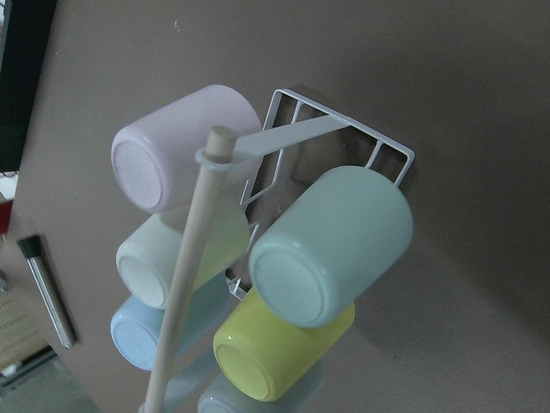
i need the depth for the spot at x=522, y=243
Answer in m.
Its depth is about 0.290 m.

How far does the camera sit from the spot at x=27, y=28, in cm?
That's 49.4 cm.

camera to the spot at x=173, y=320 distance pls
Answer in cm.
It's 25.0 cm away.

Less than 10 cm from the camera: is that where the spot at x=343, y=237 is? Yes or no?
no

